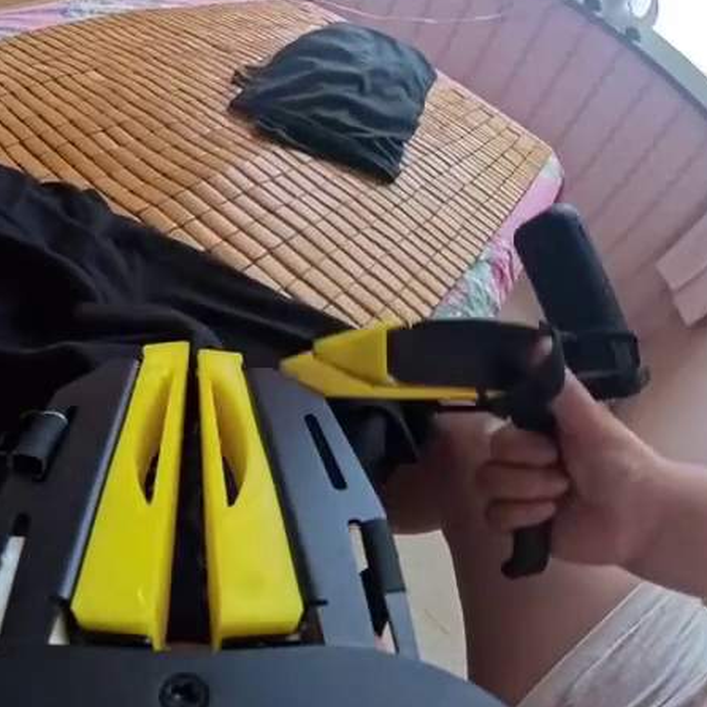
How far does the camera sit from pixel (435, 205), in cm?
58.8 centimeters.

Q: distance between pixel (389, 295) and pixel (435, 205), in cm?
21.0 centimeters.

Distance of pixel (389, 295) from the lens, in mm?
449 millimeters.

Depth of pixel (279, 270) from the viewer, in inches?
15.9 inches.

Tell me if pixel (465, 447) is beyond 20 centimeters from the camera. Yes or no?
Yes.

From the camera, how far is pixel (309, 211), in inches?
18.4 inches.

